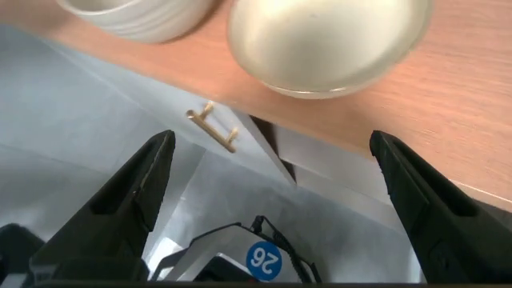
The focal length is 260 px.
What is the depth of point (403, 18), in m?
0.182
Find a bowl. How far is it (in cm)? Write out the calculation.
Location: (318, 47)
Edges: (230, 49), (410, 49)
Size in the image = 410 - 230 = 180 px
Physical size: about 13.5 cm
Depth = focal length * physical size / size in the image = 260 * 13.5 / 180 = 19.5 cm
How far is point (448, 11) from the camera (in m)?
0.195
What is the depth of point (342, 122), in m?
0.192
